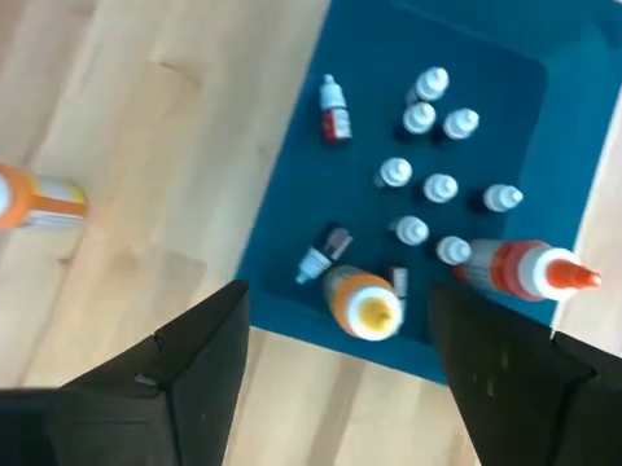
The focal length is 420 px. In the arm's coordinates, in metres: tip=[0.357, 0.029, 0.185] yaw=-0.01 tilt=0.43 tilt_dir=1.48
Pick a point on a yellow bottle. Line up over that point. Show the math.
Yellow bottle: pixel (364, 303)
Where the gripper would land: (312, 276)
Offset right in the image ≈ 0.021 m
Offset up in the image ≈ -0.010 m
Image right, in the arm's axes = (cos(yaw), sin(yaw)) = (cos(-0.01), sin(-0.01)) = (1.000, -0.010)
Image up, in the arm's axes = (-sin(yaw), cos(yaw)) = (0.010, 1.000)
Move = offset right × image right + offset up × image up = 0.021 × (1.000, -0.010) + (-0.010) × (0.010, 1.000) = (0.021, -0.010) m
New position = tip + move = (0.357, 0.029) + (0.021, -0.010) = (0.378, 0.019) m
Distance to move = √(0.021² + (-0.010)²) = 0.023 m
Lined up before moving (within 0.02 m)? 0.023 ≥ 0.02, so no
